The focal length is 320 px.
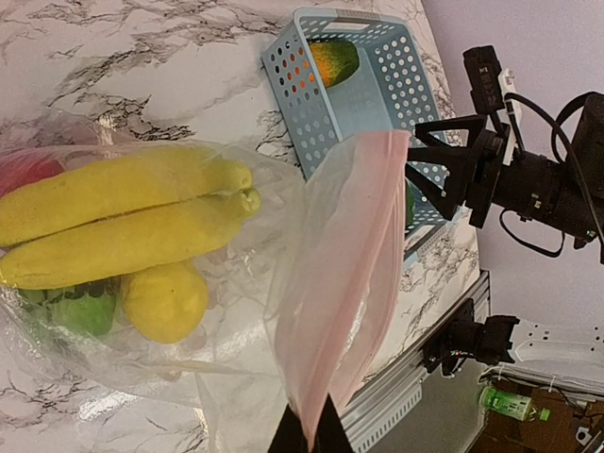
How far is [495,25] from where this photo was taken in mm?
485

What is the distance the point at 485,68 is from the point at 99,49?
333 mm

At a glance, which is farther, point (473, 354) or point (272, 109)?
point (473, 354)

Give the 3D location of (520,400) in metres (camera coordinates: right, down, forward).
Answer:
(0.558, 0.441, 0.629)

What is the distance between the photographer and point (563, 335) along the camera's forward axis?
0.37m

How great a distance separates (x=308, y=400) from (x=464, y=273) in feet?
2.08

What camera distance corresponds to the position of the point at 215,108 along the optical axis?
0.976 feet

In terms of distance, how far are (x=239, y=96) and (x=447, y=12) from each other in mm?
566

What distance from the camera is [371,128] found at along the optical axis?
0.43 m

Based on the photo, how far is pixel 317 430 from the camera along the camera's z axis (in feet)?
0.22

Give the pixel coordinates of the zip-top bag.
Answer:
[344, 274]

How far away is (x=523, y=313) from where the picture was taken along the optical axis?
2.142 ft

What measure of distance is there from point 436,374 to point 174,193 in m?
0.59

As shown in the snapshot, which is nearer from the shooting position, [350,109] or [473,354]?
[350,109]

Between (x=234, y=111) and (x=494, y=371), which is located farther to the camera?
(x=494, y=371)

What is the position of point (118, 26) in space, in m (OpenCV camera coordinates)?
(-0.185, -0.201, 0.229)

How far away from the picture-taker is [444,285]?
0.56 m

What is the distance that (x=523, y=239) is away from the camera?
0.61 meters
